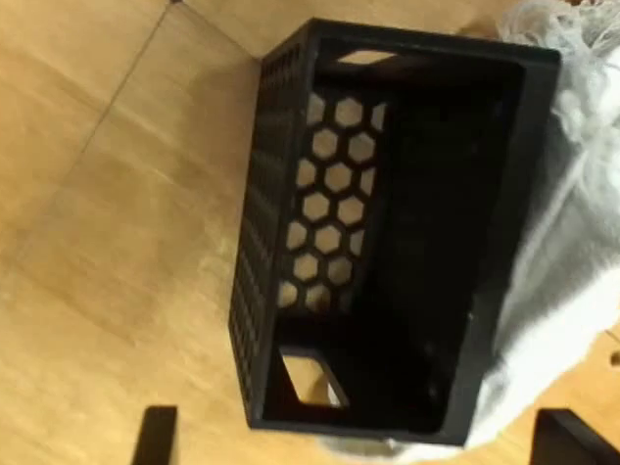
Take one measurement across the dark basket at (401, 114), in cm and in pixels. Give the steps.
True size ≈ 13.4 cm
Edges: (362, 436), (414, 32)
Size in pixels = √((414 − 362)² + (436 − 32)²) = 407 px
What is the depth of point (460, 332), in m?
0.248
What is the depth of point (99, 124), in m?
0.345
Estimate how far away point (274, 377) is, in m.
0.297
